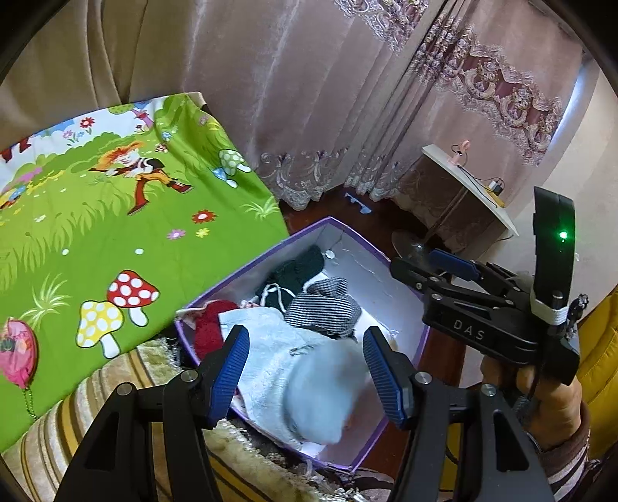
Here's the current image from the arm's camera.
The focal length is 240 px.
Seen from the camera, the green cartoon bedsheet at (116, 216) lies at a depth of 255mm.
The vector from the spot at pixel (223, 281) to the green cartoon bedsheet at (116, 216) has a length of 198mm.
Along the camera's viewing axis, the white towel-like cloth at (270, 348) is 251mm out.
Of the spot at pixel (417, 246) and the spot at pixel (233, 114), the one nearer the lens is the spot at pixel (233, 114).
Checking the spot at pixel (292, 220) against the spot at pixel (223, 281), the farther from the camera turns out to be the spot at pixel (292, 220).
The camera is separated from the spot at pixel (168, 102) by 391mm.
